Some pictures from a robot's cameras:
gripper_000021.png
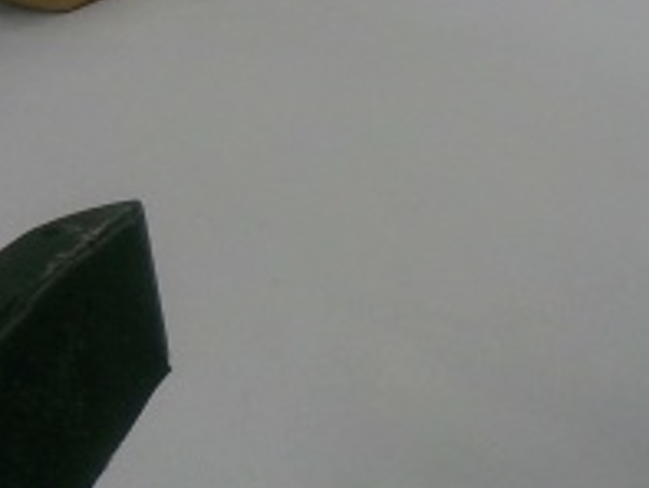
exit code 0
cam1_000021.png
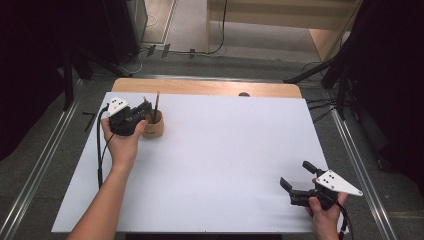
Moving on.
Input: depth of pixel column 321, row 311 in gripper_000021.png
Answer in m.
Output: 0.218m
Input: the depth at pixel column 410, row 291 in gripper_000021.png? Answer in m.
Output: 0.218m
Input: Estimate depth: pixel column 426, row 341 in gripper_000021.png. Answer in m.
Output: 0.202m
